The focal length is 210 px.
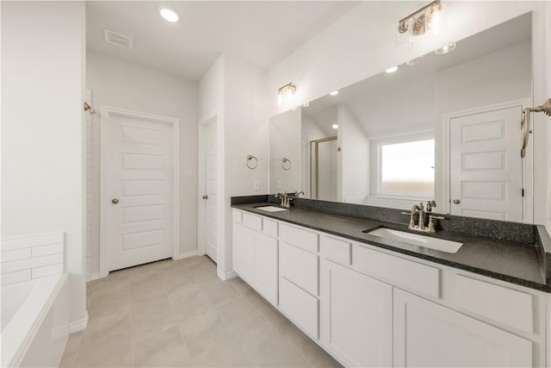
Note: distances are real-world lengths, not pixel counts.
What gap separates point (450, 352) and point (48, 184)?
105 inches

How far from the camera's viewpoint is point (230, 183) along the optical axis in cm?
253

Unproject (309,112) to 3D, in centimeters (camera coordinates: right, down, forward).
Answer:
(37, -79, 230)

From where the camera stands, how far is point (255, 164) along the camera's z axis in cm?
274

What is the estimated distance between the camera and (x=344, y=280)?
1.25 meters

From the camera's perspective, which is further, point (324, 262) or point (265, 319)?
point (265, 319)

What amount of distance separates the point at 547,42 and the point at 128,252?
155 inches

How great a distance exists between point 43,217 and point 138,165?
1339 millimetres

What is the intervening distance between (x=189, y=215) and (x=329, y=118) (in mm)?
2439

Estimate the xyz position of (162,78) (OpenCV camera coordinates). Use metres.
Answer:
(-1.61, -1.49, 2.97)

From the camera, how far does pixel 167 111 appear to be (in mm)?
3016

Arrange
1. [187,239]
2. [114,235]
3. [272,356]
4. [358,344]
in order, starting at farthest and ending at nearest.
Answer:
1. [187,239]
2. [114,235]
3. [272,356]
4. [358,344]

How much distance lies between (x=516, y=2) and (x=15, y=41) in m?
3.16

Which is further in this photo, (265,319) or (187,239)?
(187,239)

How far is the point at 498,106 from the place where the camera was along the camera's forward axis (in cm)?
114

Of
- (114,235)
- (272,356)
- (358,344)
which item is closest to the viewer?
(358,344)

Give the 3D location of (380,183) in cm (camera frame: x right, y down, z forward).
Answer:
(84, -1, 169)

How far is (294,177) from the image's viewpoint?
8.19 feet

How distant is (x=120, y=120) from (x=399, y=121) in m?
3.19

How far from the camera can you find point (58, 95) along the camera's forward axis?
1627 mm

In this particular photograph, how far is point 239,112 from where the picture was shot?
258cm

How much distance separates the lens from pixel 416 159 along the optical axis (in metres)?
1.49

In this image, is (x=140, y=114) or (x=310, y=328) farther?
(x=140, y=114)
